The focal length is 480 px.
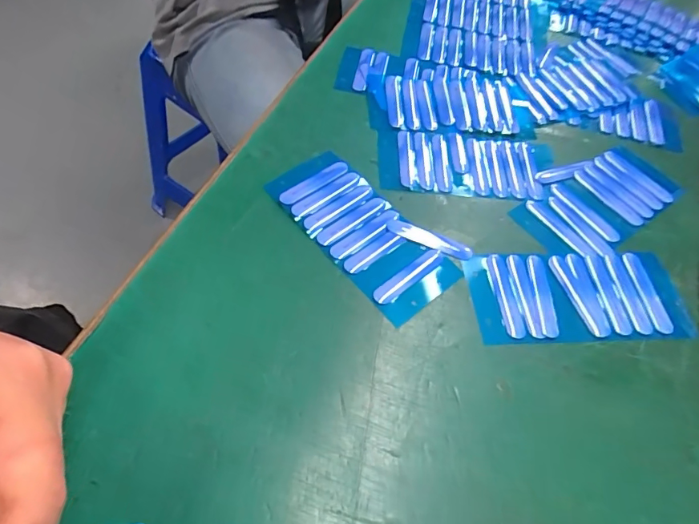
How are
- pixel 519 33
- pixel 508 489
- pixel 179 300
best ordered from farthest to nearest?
pixel 519 33 > pixel 179 300 > pixel 508 489

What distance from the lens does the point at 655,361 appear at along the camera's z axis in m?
0.262

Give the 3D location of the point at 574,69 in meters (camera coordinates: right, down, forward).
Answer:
(0.178, -0.154, 0.395)

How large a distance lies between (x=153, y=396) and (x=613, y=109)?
1.236ft

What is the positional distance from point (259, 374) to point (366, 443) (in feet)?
0.195

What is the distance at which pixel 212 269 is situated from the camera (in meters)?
0.252

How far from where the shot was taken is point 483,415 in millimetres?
234

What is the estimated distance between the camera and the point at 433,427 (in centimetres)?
22.7

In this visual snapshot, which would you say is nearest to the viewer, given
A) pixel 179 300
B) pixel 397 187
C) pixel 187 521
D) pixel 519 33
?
pixel 187 521

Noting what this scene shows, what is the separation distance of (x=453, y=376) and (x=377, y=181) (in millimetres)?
131

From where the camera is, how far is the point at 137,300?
0.775ft

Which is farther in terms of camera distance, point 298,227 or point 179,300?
point 298,227

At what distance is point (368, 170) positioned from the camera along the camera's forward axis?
309 mm

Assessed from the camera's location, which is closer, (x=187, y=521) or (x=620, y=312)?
(x=187, y=521)

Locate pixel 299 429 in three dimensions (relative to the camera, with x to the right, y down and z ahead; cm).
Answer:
(-2.3, 7.7, 21.8)

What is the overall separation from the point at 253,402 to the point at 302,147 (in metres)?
0.168

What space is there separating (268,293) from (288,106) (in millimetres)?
159

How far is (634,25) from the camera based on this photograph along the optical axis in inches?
17.34

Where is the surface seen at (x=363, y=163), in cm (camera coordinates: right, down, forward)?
(0.8, -6.4, 31.0)

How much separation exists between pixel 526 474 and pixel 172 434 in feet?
0.519

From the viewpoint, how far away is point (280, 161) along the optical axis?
30.0 centimetres

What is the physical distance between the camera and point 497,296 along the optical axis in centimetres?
27.1

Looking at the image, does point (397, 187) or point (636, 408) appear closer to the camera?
point (636, 408)
